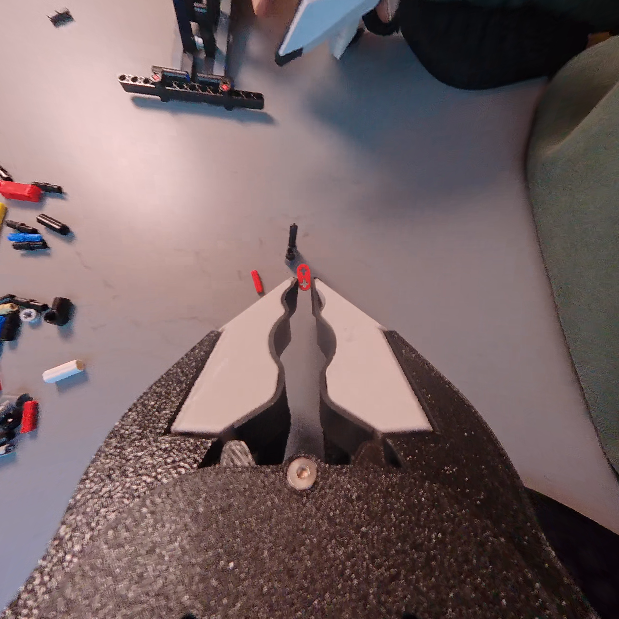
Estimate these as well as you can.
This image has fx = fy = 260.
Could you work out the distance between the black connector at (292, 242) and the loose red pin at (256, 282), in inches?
~1.4 in
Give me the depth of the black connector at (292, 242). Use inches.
~6.5 in
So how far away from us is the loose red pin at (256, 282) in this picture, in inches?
~6.7 in
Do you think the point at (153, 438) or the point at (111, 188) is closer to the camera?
the point at (153, 438)
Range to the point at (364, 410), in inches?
~2.7 in
